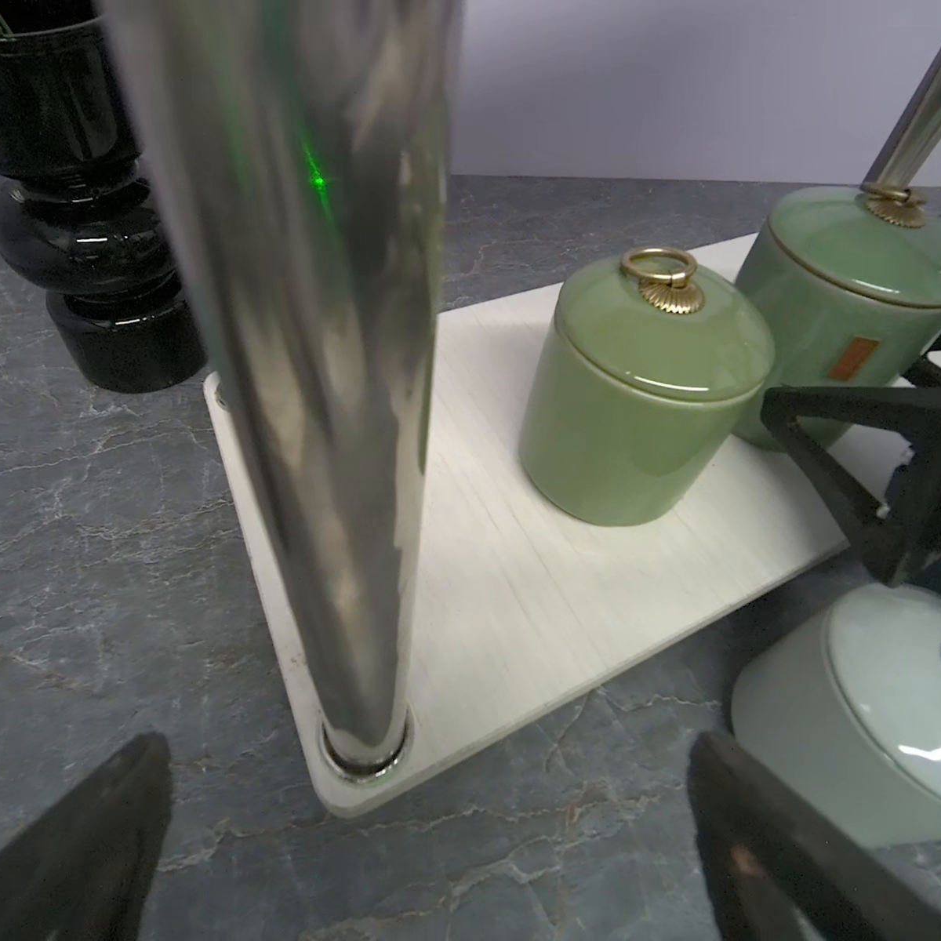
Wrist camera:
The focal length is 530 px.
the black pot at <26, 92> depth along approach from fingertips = 20.4cm
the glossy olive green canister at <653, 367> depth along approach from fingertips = 10.0cm
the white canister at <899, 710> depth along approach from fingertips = 5.2cm
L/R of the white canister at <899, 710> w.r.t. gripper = Right
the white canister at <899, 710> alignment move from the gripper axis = 15.1cm to the right; 5.1cm down
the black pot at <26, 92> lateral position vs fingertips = 16.5cm to the left
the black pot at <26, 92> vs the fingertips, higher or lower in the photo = Higher
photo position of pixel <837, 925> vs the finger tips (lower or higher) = Lower
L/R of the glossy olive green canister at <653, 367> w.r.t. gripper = Right
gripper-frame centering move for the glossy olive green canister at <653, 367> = 7.5cm to the right; 3.8cm up
